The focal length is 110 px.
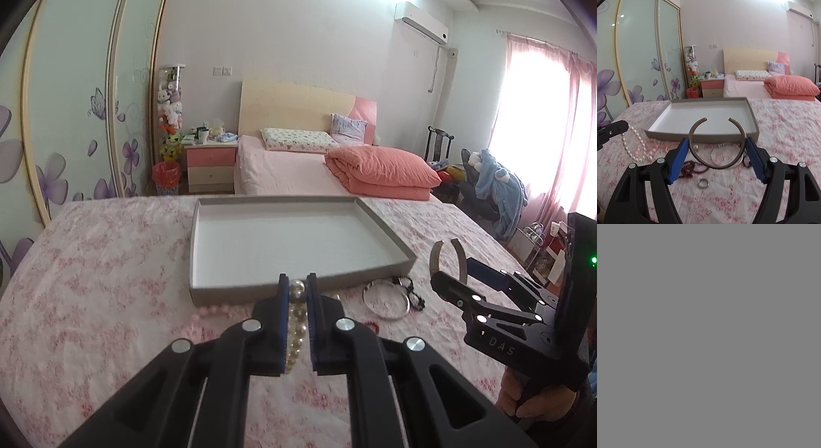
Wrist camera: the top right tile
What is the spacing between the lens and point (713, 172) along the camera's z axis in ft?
0.63

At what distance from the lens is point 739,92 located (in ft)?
4.31

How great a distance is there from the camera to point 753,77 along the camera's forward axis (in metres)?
1.63

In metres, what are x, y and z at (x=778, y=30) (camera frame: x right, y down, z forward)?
(1.459, -1.810, 1.406)

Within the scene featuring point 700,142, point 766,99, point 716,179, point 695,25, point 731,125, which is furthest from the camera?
point 695,25

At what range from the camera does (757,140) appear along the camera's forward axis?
0.24 metres

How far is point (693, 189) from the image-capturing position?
0.531 feet

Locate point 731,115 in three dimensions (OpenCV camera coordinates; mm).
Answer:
(76, 13, 355)

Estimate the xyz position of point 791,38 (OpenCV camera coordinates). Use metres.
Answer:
(1.822, -1.688, 1.407)

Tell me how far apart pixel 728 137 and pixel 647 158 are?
0.22 m

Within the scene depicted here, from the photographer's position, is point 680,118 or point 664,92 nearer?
point 680,118

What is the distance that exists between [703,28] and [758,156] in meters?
2.46

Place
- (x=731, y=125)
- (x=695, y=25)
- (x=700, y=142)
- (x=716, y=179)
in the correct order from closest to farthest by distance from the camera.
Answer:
(x=716, y=179) < (x=700, y=142) < (x=731, y=125) < (x=695, y=25)

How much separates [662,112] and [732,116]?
10.50 inches

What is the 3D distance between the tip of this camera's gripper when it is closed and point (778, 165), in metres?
0.08

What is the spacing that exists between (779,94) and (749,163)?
110.6cm

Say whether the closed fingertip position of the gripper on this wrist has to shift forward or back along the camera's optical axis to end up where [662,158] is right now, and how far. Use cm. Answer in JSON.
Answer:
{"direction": "back", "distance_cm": 5.2}

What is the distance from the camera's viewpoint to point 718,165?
20.5 cm

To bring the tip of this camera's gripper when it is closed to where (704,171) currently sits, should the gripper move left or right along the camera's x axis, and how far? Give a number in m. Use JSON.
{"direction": "left", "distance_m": 0.023}

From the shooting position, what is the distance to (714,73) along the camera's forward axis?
81.98 inches

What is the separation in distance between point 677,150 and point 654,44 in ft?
5.55

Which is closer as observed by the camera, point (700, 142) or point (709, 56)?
point (700, 142)

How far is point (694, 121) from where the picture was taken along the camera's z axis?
1.148 feet

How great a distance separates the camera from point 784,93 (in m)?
0.94

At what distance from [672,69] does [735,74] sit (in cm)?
118.7

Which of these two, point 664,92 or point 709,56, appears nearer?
point 664,92

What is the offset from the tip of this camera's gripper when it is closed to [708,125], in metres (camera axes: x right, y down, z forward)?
(-0.012, 0.005, 0.196)
